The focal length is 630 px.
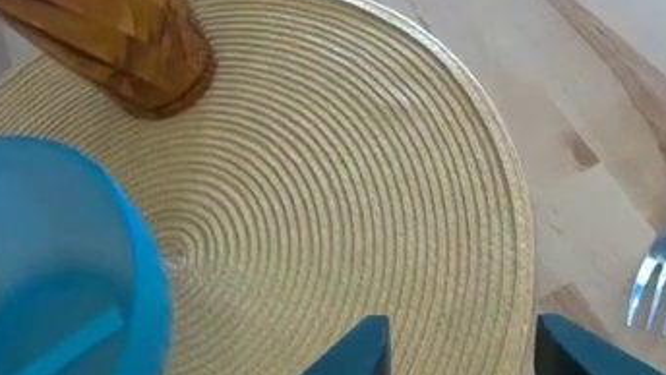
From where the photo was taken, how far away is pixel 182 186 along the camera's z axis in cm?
35.0

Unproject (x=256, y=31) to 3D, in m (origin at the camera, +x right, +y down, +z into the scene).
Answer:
(-0.043, -0.090, 0.385)

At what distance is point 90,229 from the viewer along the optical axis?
1.058 feet

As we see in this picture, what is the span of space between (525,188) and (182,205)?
6.97 inches

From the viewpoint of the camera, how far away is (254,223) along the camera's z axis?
326 mm

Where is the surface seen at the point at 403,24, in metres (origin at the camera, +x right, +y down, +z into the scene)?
(0.040, -0.090, 0.357)

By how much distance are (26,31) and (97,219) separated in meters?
0.087

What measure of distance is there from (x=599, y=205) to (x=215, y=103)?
0.702 feet

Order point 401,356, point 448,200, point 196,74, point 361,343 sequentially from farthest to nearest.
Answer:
1. point 196,74
2. point 448,200
3. point 401,356
4. point 361,343

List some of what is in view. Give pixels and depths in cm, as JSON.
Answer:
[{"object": "placemat", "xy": [361, 207], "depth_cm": 31.2}]

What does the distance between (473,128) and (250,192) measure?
0.389ft

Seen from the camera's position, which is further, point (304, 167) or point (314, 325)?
point (304, 167)

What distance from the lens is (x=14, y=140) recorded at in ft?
0.999

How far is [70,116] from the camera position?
0.394 m

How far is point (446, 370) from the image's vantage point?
0.262m

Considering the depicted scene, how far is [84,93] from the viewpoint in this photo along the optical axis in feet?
1.310

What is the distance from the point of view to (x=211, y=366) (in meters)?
0.297
